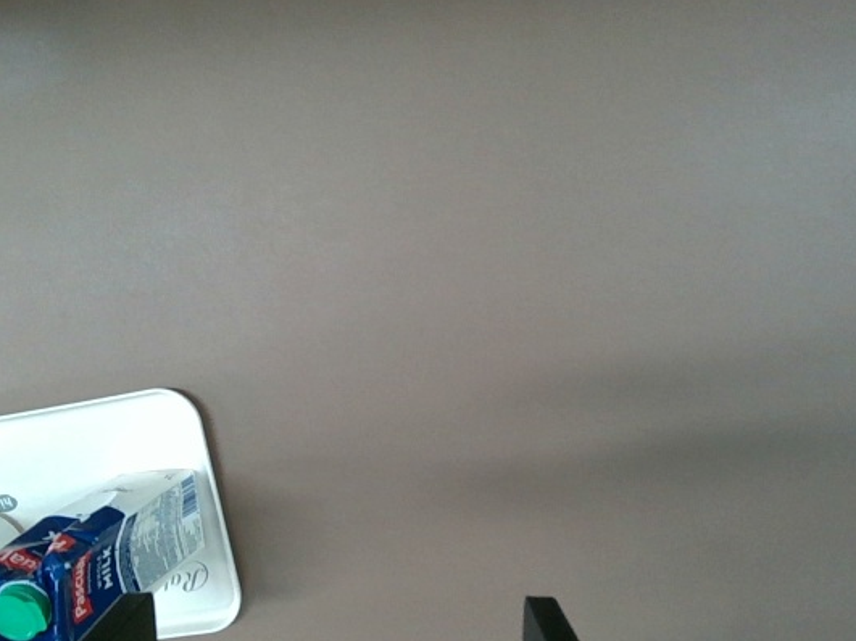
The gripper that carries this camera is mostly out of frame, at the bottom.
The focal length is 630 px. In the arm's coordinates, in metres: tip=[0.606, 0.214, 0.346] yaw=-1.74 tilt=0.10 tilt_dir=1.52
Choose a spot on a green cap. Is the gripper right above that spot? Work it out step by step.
Green cap: pixel (20, 609)
Spot straight below the gripper: (413, 403)
Offset right in the picture ≈ -0.210 m
Offset up in the picture ≈ -0.086 m
Picture right, in the arm's axes = (cos(yaw), sin(yaw)) = (cos(-1.74), sin(-1.74)) = (-0.168, -0.986)
Picture up, in the arm's axes = (-sin(yaw), cos(yaw)) = (0.986, -0.168)
Move = offset right × picture right + offset up × picture up = -0.210 × (-0.168, -0.986) + (-0.086) × (0.986, -0.168) = (-0.050, 0.222) m
Target = tip + move = (0.606, 0.214) + (-0.050, 0.222) = (0.556, 0.436) m
Length of the move = √((-0.050)² + 0.222²) = 0.228 m
Lined up (within 0.02 m)? 0.228 ≥ 0.02, so no
